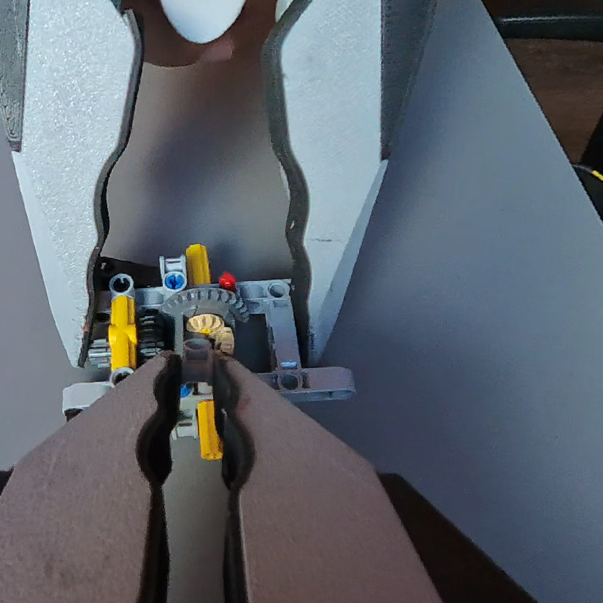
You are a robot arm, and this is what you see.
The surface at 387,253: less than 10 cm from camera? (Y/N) N.
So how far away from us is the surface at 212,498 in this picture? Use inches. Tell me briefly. The surface at 212,498 has a depth from the camera of 6.5 in.
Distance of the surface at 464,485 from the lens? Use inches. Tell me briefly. The surface at 464,485 sits 7.4 in from the camera.
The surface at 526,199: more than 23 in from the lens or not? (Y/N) N.
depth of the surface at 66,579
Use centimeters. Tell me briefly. The distance between the lens and the surface at 66,579 is 6.7 cm.
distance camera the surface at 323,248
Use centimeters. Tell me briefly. The depth of the surface at 323,248 is 17.3 cm.
